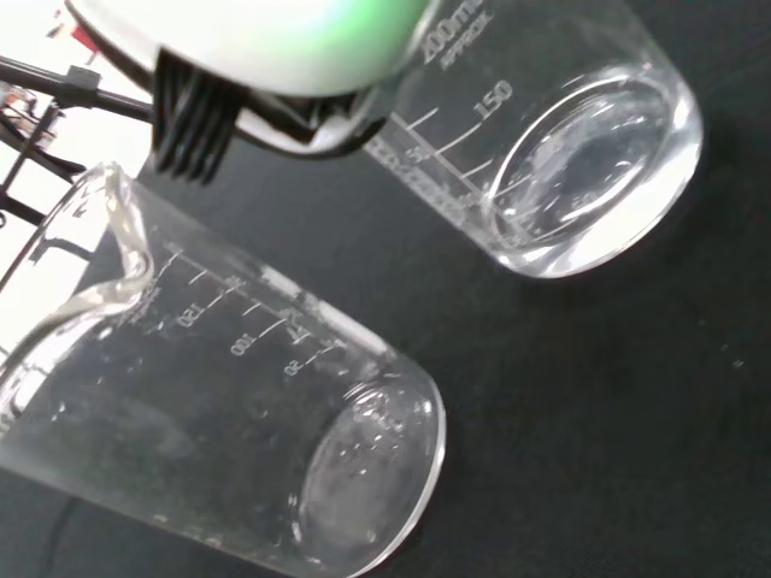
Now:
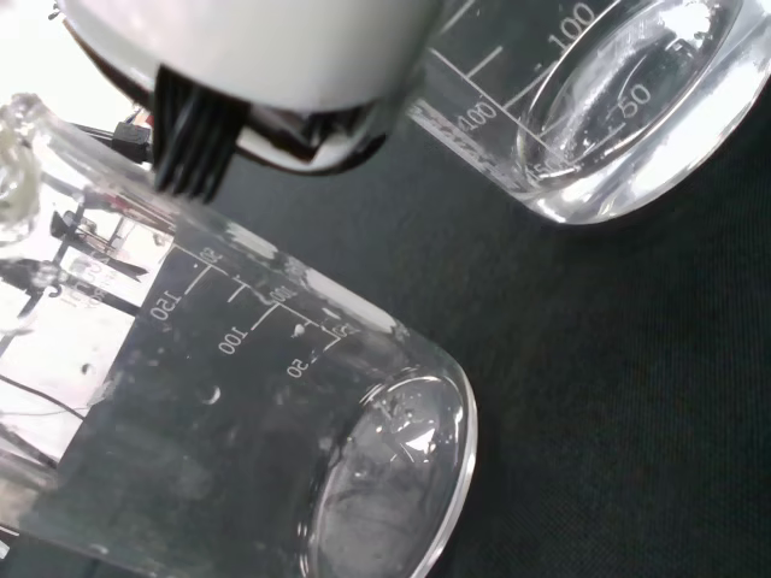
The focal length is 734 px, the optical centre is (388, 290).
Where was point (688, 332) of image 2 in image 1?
[610, 379]
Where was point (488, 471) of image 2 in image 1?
[452, 467]
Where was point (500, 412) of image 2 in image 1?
[463, 421]
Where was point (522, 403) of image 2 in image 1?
[480, 416]
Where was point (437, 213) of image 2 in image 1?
[409, 235]
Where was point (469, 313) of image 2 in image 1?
[437, 333]
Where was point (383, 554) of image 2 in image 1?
[364, 525]
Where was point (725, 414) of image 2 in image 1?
[631, 445]
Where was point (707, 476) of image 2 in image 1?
[616, 488]
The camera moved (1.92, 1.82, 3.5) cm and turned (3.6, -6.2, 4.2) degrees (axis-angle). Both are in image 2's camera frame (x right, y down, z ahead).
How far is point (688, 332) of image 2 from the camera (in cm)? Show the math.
In image 1: (610, 379)
Lens distortion: small
Corrected for the turn = (610, 379) rotated by (-3.6, 6.2, -4.2) degrees = (711, 410)
Shift in y = 410 - 332 = 78 px
Pixels from centre = 410 - 290 = 120 px
Depth = (focal length * move down - pixels from centre * move ahead) / shift = (734 * 1.82 - 120 * 3.5) / 78 = (1335.88 - 420) / 78 = 915.88 / 78 = 11.7 cm
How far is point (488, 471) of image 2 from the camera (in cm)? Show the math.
In image 1: (452, 467)
Lens distortion: small
Corrected for the turn = (452, 467) rotated by (-3.6, 6.2, -4.2) degrees = (550, 512)
Shift in x = 550 - 488 = 62 px
Pixels from centre = 550 - 388 = 162 px
Depth = (focal length * move right - pixels from centre * move ahead) / shift = (734 * 1.92 - 162 * 3.5) / 62 = (1409.28 - 567) / 62 = 842.28 / 62 = 13.6 cm
